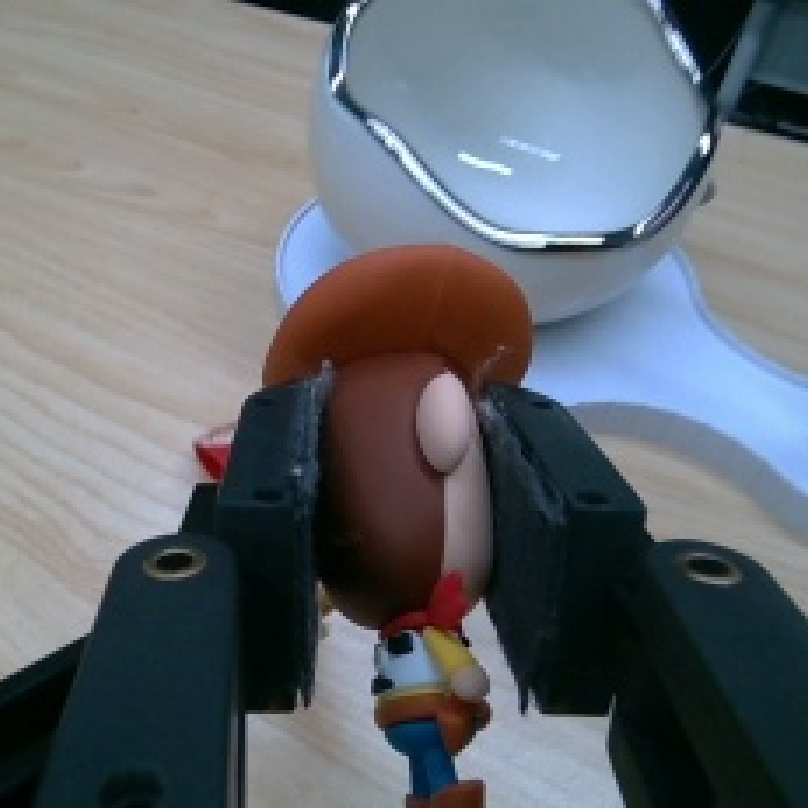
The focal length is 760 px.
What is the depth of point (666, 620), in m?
0.07
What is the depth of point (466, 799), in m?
0.07
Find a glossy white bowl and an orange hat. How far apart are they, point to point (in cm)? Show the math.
Glossy white bowl: at (512, 120), depth ≈ 30.3 cm
Orange hat: at (414, 299), depth ≈ 9.8 cm
Gap in the image plane ≈ 12.1 cm
Depth gap = 30.3 − 9.8 = 20.5 cm
Straight-line distance = √(gap in the image plane² + depth gap²) = √(12.1² + 20.5²) = 23.8 cm
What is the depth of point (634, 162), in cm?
26.9
